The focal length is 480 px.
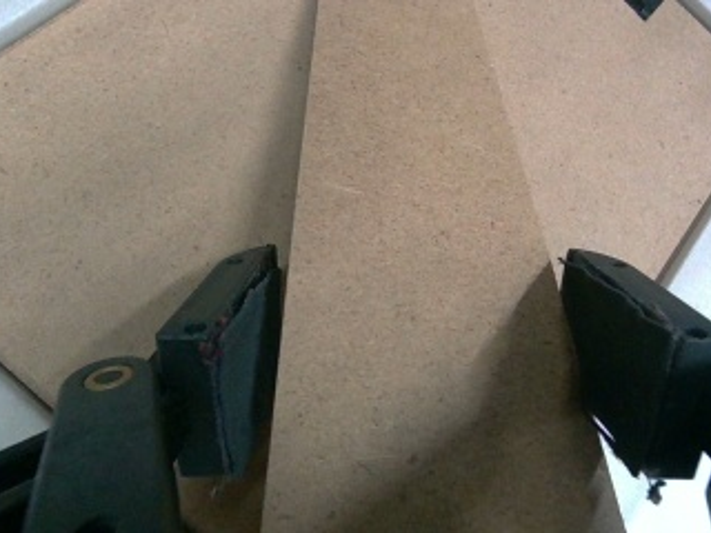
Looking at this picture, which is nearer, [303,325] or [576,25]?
[303,325]

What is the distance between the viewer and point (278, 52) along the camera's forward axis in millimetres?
132

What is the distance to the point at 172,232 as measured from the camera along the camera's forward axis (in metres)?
0.13

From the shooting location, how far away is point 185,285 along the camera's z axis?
0.348 ft

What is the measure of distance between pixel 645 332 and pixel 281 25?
0.12 meters

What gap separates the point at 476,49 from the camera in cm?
14.4

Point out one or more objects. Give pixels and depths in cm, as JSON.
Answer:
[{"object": "stand leg", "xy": [416, 276], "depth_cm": 9.8}]

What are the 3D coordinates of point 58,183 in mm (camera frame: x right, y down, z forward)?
(-75, -21, 125)

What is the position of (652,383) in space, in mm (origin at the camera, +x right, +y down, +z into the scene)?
(47, 19, 74)

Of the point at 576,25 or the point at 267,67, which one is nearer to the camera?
the point at 267,67

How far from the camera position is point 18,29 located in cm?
13.2

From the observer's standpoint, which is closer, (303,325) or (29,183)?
(303,325)

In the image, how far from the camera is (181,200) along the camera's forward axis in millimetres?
130

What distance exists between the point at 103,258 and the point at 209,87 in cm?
5.5

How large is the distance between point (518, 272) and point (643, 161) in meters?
0.09

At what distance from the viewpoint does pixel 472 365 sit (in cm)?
9.1

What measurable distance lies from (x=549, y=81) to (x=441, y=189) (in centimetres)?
7.9

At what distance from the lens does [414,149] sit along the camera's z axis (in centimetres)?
11.9
